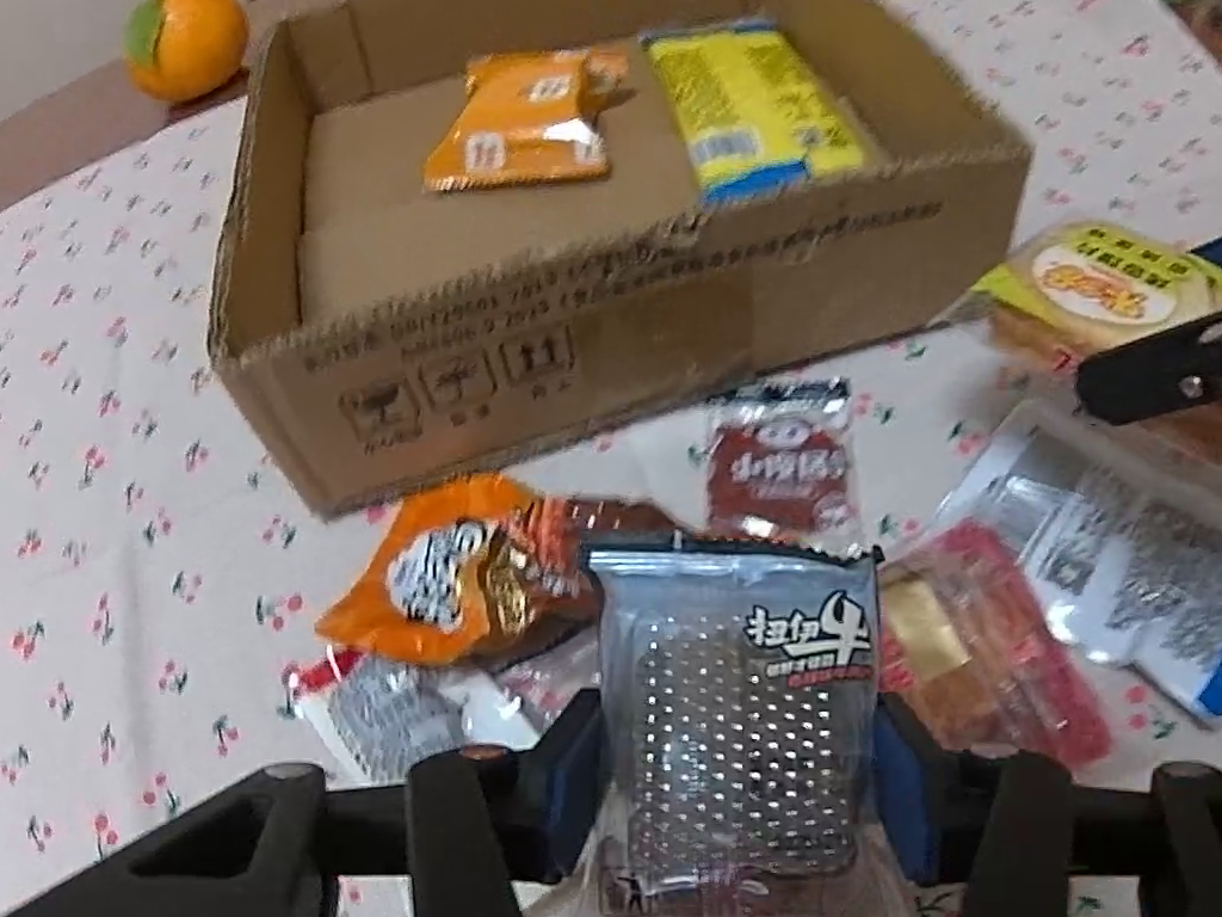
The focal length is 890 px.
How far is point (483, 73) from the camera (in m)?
0.35
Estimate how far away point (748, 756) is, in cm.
14.1
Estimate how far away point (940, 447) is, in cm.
28.7
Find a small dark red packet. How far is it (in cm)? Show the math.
Position in the image: (783, 469)
Edge pixels: (707, 464), (851, 464)
Span in the image = 851 - 707 = 144 px
Actual span ≈ 4.5 cm
Distance = focal length × actual span / span in the image = 890 × 4.5 / 144 = 27.8 cm
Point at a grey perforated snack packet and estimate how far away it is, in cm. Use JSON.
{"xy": [735, 714], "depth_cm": 14.4}
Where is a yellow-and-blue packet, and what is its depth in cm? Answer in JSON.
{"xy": [753, 111], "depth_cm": 33.4}
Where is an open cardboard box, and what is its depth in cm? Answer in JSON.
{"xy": [634, 308], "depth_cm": 24.7}
